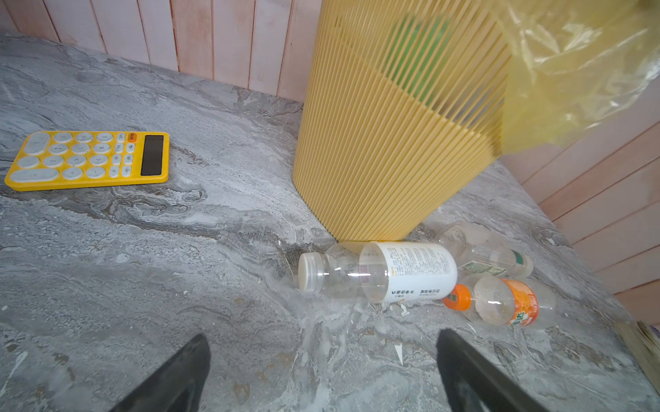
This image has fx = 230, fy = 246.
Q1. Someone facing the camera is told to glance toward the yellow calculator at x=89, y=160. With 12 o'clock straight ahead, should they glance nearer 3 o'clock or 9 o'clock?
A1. 3 o'clock

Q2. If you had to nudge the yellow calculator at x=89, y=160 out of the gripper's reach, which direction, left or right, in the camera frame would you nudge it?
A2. Left

